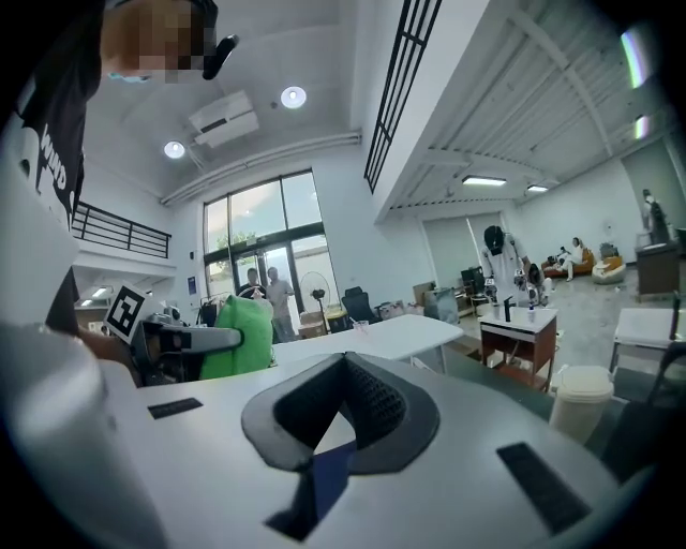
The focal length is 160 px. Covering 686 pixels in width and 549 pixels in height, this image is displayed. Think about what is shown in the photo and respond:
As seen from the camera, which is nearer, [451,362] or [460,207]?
[451,362]

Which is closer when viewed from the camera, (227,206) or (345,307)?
(345,307)

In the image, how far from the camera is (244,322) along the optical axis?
197 mm

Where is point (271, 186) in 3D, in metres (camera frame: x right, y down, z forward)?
(-2.043, -2.463, 4.022)

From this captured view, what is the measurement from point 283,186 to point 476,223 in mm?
5570

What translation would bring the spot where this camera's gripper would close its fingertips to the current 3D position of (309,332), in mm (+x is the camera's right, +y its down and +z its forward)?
(-651, 1050, 2789)

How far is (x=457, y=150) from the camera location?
176.5cm

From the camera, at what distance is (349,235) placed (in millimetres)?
3679

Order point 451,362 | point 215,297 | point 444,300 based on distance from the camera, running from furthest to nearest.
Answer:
point 215,297 → point 444,300 → point 451,362

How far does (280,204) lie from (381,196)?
265.0 cm

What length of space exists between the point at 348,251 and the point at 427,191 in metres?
2.151

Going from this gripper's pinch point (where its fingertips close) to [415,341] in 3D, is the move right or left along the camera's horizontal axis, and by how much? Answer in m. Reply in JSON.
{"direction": "right", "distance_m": 0.330}

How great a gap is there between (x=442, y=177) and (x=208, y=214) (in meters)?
6.169

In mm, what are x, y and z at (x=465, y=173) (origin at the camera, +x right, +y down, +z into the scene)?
(2276, -1893, 2350)

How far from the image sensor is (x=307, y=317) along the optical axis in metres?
3.250

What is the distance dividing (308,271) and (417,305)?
259.6 cm

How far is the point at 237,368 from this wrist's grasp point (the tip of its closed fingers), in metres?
0.163

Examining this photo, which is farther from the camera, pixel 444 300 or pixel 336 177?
pixel 336 177

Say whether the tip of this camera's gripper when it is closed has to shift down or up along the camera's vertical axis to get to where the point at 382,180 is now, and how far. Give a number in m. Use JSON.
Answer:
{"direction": "up", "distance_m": 1.727}

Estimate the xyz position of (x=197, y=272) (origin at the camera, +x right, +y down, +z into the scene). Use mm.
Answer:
(-3891, -24, 3453)

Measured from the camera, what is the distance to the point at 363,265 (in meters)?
3.605

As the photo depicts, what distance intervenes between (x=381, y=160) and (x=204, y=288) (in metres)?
5.234

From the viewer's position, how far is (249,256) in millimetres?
3831

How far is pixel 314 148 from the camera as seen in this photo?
11.587ft

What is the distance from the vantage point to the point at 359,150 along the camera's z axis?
384.6 cm

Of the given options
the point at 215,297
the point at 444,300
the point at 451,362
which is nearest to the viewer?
the point at 451,362

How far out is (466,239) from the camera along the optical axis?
12.357 ft
